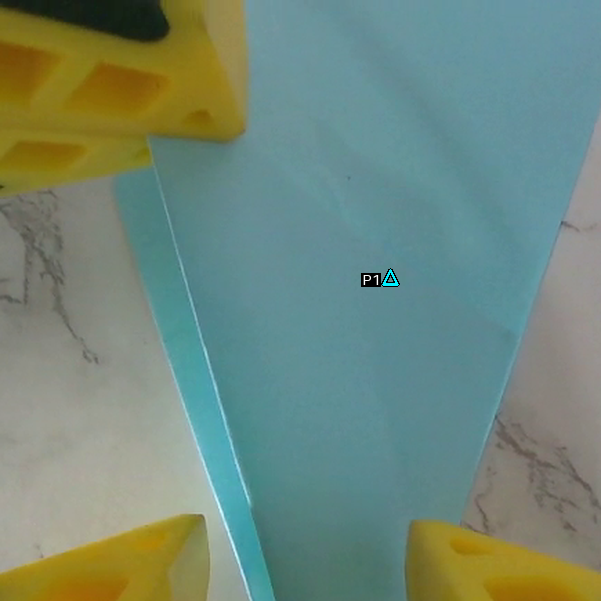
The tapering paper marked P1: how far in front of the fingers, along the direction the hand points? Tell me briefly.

4.1 centimeters more.

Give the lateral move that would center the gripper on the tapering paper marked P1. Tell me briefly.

1.7 centimeters right or so.

